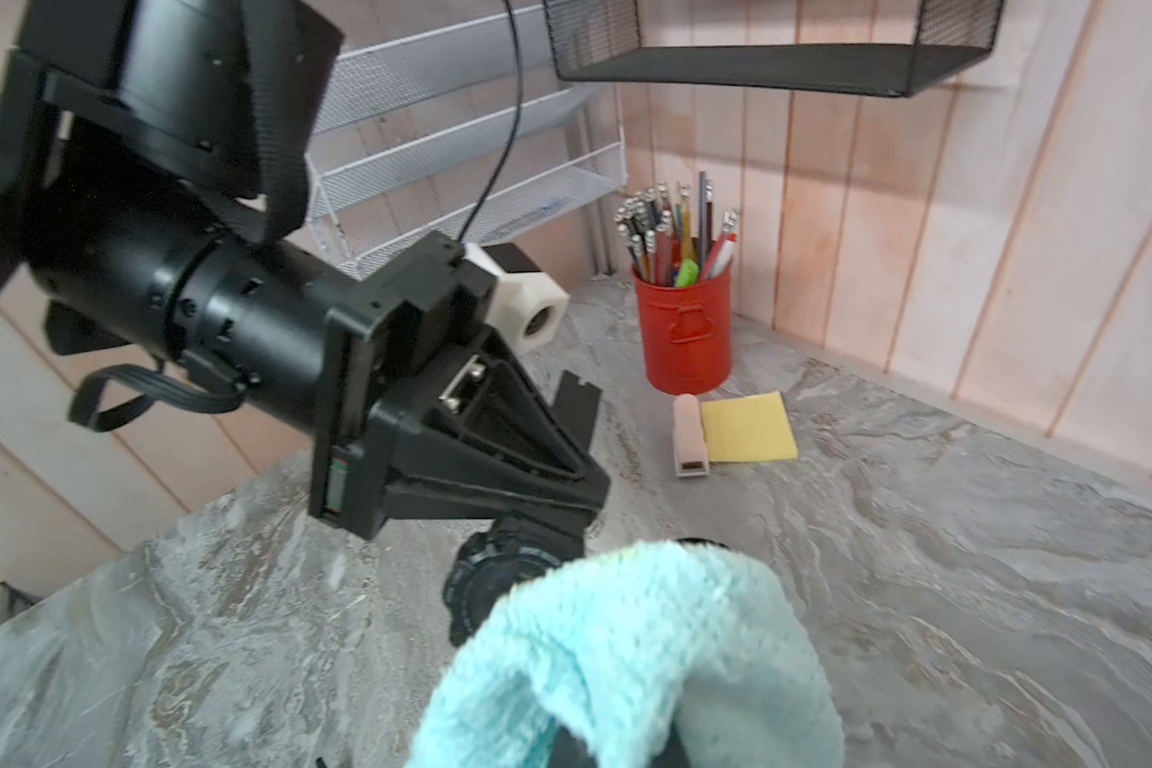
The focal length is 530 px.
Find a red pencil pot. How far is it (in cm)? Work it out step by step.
Location: (684, 317)
Endpoints: (642, 338), (731, 329)
Size in pixels = sqrt((731 - 642)**2 + (338 - 329)**2) = 89 px
Actual size ~ 8.7 cm
Distance = focal length * actual size / size in pixels = 530 * 8.7 / 89 = 51.8 cm
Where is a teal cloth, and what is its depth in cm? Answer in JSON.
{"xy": [658, 631], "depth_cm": 7.7}
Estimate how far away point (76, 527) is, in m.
0.52
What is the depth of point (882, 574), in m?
0.37
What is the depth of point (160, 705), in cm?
38.0
